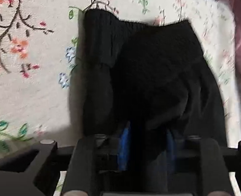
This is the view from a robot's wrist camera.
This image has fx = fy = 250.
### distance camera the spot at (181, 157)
The depth is 9.5 cm.

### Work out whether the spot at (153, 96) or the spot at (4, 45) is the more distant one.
The spot at (153, 96) is the more distant one.

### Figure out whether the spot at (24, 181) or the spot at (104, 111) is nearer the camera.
The nearer one is the spot at (24, 181).

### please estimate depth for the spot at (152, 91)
The depth is 15.3 cm.

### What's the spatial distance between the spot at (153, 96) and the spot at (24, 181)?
About 10.0 cm.

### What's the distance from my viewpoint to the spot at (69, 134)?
That's 14.2 cm.

